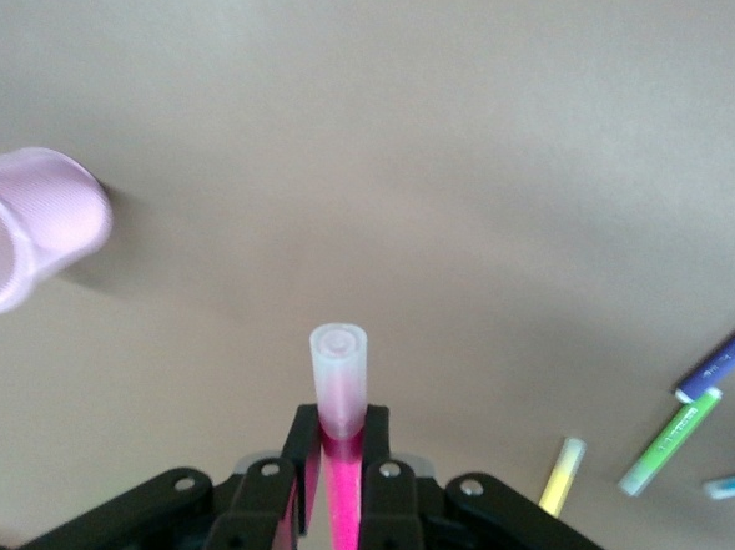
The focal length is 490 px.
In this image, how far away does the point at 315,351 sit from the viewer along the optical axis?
0.14 metres

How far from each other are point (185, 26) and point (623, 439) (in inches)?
19.82

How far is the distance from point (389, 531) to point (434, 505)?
0.03 m

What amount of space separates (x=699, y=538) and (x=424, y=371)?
1.179 ft

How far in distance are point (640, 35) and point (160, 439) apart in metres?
0.52

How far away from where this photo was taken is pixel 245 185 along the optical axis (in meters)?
0.36

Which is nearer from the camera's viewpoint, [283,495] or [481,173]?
[283,495]

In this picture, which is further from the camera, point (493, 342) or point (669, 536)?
point (669, 536)

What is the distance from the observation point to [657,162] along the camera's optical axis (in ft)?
1.15

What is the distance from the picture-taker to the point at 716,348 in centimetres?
41.2

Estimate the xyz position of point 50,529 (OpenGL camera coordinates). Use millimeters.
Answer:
(-337, -271, -514)

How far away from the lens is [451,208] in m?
0.37

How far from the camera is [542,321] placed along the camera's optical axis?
405mm

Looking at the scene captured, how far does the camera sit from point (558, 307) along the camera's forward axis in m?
0.40

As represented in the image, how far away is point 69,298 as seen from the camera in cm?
40.7

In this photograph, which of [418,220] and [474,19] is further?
[418,220]

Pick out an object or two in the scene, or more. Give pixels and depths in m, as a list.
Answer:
- pink marker (338, 379): 0.138 m
- pink cup (31, 226): 0.299 m

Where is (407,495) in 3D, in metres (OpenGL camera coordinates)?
(0.009, -0.050, -0.108)
